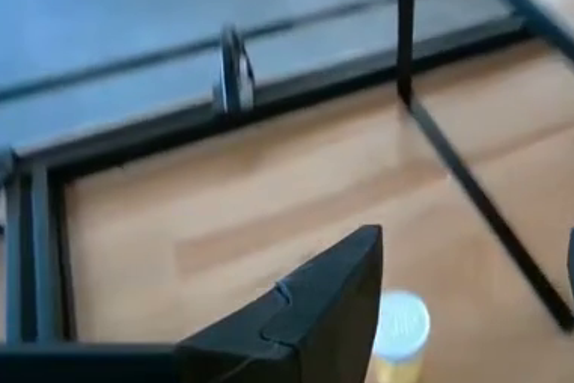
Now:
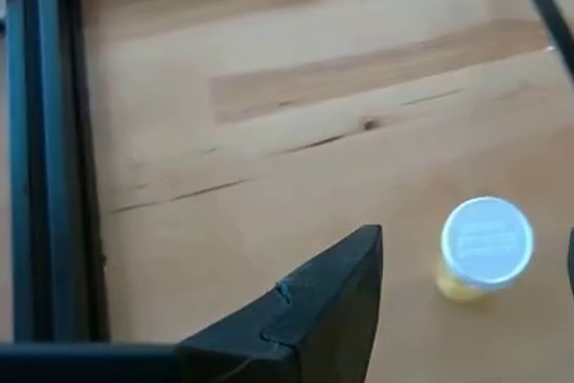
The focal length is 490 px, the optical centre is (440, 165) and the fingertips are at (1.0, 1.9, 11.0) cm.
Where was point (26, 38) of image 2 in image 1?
[21, 235]
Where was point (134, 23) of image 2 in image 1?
[109, 209]
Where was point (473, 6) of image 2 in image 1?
[385, 154]
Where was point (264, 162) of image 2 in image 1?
[221, 302]
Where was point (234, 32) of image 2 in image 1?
[192, 203]
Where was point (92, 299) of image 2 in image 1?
out of view
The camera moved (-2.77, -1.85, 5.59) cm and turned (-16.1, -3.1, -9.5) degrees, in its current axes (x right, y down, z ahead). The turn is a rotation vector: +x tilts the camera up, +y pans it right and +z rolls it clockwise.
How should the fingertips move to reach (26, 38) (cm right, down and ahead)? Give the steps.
Same point in image 1: (21, 235)
Lens distortion: small
Without the rotation = (21, 235) rotated by (16.1, 3.1, 9.5) degrees = (63, 30)
Parallax in x = 63 - 26 = 37 px
Pixels from centre = 63 - 440 = -377 px
Depth = (focal length * move right - pixels from centre * move ahead) / parallax = (490 * (-2.77) - (-377) * 5.59) / 37 = (-1357.3 - (-2107.43)) / 37 = 750.13 / 37 = 20.3 cm
Right of the camera ≈ -17.4 cm
Down from the camera ≈ -5.3 cm
From the fingertips = (right, down, depth) - fingertips = (-17.4, -5.3, 20.3) - (1.0, 1.9, 11.0) = (-18.4, -7.2, 9.3) cm
Between the fingers? no
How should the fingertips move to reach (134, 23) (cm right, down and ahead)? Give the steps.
Same point in image 1: (109, 209)
Lens distortion: small, but there's too little parallax to triangulate reliably
Depth ≈ 23.7 cm
Right of the camera ≈ -15.0 cm
Down from the camera ≈ -7.0 cm
From the fingertips = (right, down, depth) - fingertips = (-15.0, -7.0, 23.7) - (1.0, 1.9, 11.0) = (-16.0, -8.9, 12.7) cm
Between the fingers? no
